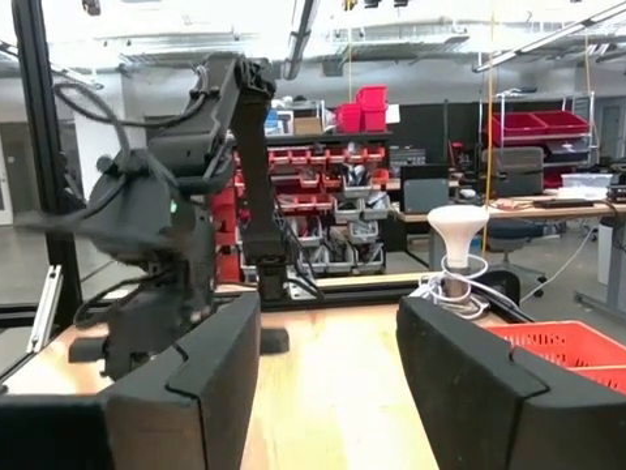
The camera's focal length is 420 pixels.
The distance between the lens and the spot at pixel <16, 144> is 4.7 m.
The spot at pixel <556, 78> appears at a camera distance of 5.4 m.
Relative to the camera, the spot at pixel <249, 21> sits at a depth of 4.2 m.
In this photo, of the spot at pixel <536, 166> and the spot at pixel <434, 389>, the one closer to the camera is the spot at pixel <434, 389>.
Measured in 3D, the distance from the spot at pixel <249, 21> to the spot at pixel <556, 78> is 3.8 m.
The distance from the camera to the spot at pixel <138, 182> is 0.3 m.
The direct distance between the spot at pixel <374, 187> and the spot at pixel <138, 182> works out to 2.1 m.
